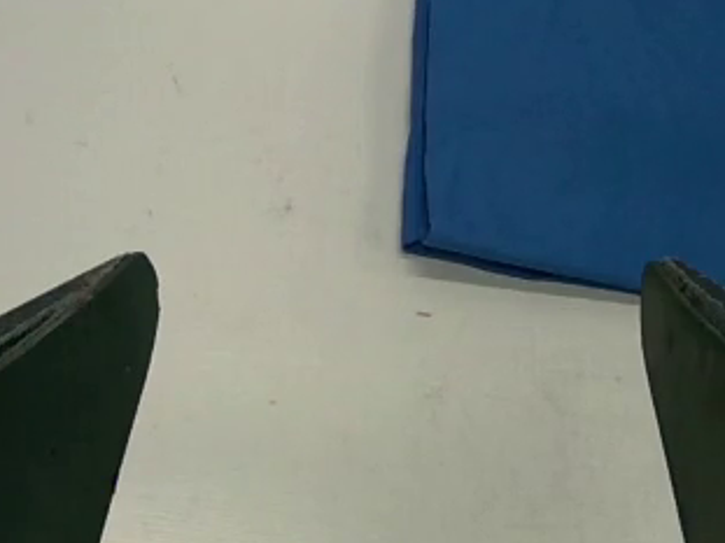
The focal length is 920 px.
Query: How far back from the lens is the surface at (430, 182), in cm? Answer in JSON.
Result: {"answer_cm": 65.3}
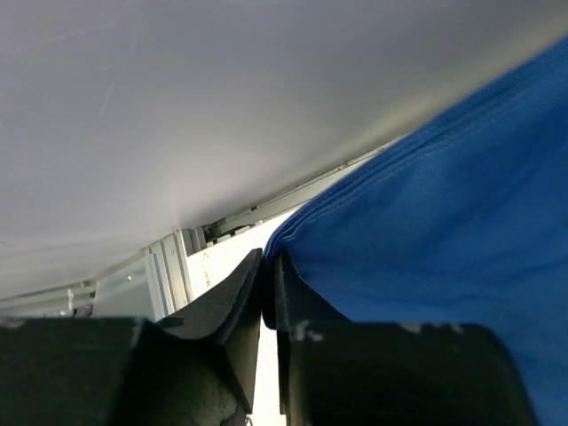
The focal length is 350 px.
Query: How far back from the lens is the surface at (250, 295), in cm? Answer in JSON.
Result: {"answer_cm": 10.0}
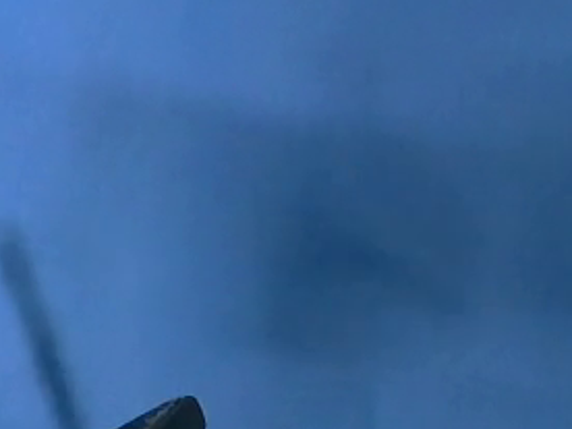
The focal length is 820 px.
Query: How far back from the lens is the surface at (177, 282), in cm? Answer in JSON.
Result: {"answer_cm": 17.9}
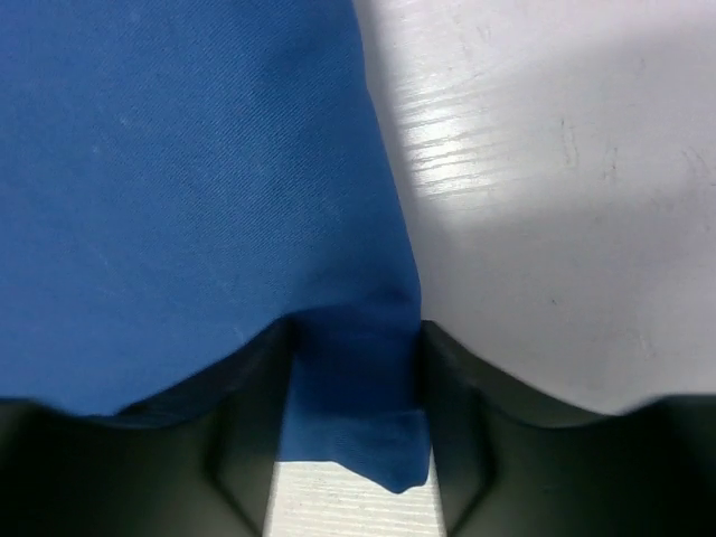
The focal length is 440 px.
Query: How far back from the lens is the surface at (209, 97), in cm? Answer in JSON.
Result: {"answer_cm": 12.6}
